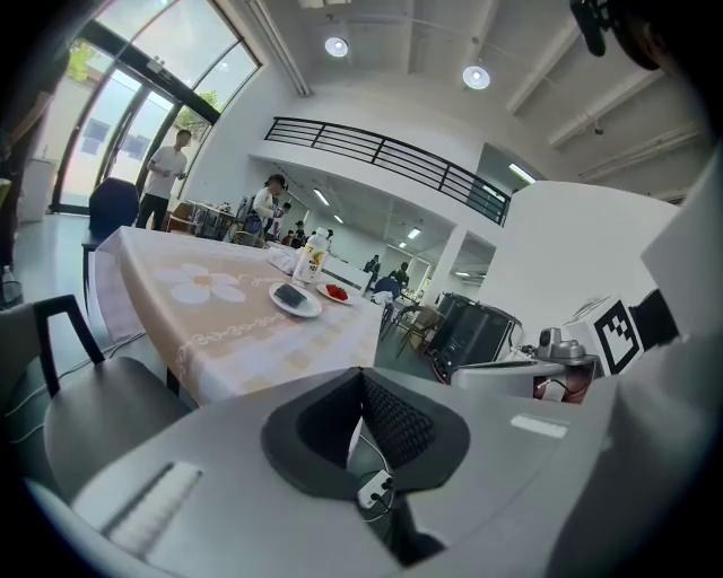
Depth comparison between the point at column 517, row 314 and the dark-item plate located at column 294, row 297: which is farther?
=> The point at column 517, row 314.
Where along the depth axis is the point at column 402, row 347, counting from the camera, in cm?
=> 225.7 centimetres.
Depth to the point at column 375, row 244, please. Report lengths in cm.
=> 494.7 centimetres.
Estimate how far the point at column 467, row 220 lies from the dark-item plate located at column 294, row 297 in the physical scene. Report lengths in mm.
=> 3586 millimetres.
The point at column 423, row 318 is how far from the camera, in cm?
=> 221.8 centimetres.
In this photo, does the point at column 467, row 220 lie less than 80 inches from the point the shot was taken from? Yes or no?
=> No.
